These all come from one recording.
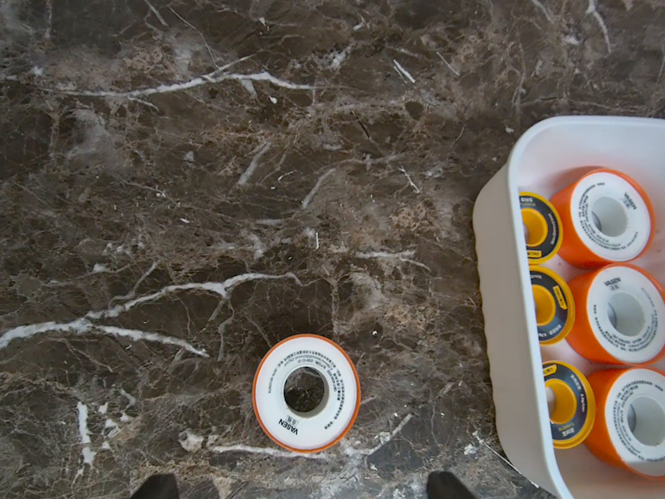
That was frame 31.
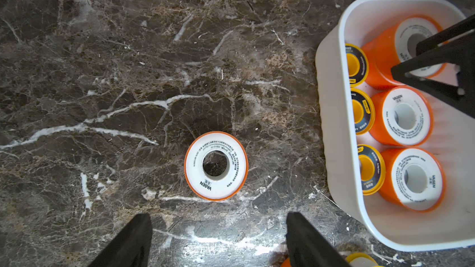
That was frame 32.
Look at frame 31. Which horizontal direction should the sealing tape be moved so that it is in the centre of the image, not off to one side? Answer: left
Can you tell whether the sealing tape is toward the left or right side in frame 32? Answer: right
